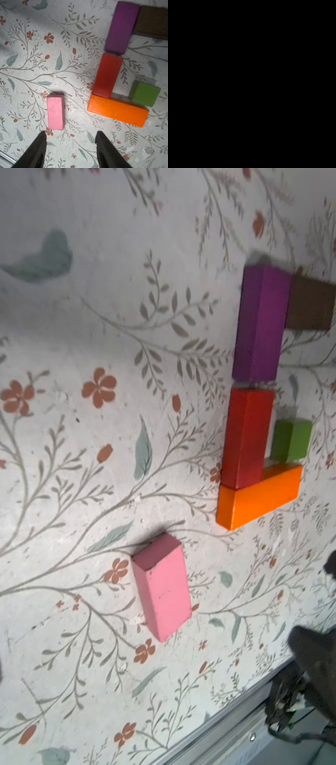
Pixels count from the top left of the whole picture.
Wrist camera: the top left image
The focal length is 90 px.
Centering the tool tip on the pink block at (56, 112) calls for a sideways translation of 3.0 centimetres left.
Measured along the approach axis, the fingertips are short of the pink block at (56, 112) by 6.7 centimetres.
